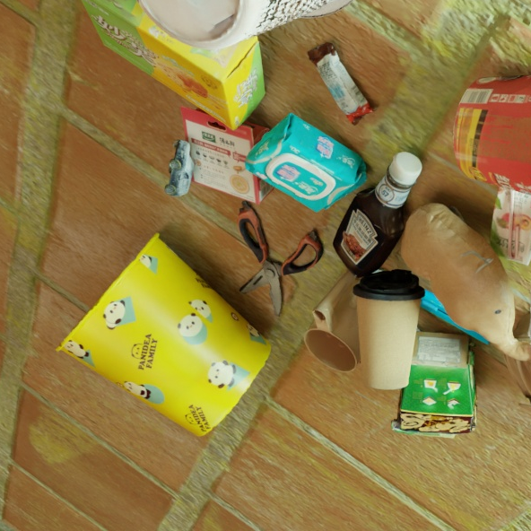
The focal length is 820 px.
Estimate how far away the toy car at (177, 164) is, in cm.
110.5
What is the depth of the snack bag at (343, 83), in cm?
96.9
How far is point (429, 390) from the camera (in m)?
1.076
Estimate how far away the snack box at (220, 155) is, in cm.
110.2
